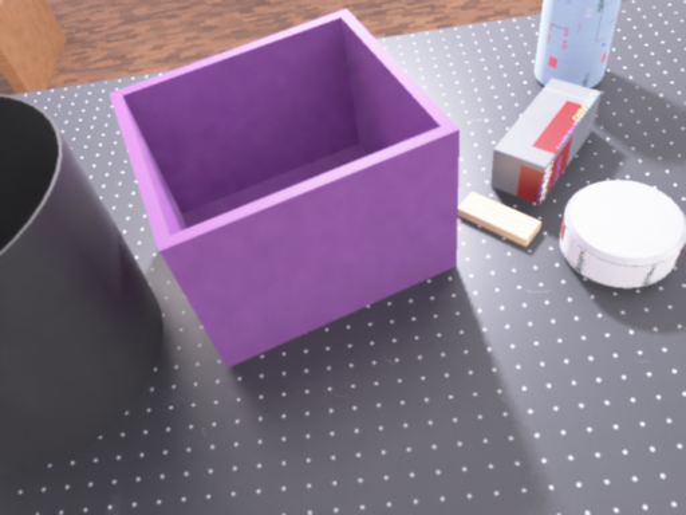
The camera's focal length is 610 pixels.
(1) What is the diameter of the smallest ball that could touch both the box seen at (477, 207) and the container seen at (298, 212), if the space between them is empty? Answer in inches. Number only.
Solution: 1.1
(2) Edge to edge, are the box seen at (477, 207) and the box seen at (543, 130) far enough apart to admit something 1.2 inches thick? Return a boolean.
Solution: false
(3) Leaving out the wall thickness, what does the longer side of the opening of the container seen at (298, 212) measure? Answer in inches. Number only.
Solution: 7.1
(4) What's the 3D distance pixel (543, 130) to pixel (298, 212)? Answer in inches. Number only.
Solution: 9.9
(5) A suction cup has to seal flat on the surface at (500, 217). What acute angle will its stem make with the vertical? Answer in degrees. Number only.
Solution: 1
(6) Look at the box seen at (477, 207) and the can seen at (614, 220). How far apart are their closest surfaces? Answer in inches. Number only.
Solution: 0.6
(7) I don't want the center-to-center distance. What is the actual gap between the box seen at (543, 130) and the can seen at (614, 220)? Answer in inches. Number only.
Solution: 1.1
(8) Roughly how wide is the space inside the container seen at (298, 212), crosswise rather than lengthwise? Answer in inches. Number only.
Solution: 6.3
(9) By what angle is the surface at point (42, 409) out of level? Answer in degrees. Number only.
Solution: 88
